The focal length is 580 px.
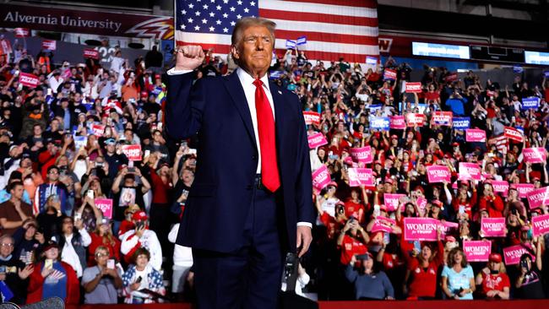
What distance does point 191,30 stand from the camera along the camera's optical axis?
11.8 metres

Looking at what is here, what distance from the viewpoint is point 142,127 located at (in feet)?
27.9

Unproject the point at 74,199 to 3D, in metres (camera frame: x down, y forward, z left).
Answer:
(0.50, 6.48, 2.22)

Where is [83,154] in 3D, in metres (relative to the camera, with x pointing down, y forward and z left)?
(-0.01, 7.14, 2.35)

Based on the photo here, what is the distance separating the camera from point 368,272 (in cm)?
585

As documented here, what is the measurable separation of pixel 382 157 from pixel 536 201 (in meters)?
2.18

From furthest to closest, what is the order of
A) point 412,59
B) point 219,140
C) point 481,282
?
point 412,59
point 481,282
point 219,140

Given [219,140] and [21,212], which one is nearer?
[219,140]

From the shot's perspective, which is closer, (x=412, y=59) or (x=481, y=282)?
(x=481, y=282)

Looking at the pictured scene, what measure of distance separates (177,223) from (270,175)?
4.34 m

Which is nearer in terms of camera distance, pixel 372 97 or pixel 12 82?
pixel 12 82

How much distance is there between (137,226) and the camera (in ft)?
19.0

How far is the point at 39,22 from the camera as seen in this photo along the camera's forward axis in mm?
13422

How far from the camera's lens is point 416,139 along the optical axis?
9.65 m

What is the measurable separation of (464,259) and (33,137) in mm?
5543

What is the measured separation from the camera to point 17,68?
32.5 ft

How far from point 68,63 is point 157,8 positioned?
6.46 m

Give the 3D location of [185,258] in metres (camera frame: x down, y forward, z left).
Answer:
(1.00, 5.55, 0.85)

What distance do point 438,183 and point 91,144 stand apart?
188 inches

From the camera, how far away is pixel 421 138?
9.97m

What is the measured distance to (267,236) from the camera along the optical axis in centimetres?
178

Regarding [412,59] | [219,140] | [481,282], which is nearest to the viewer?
[219,140]

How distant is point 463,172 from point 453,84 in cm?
472
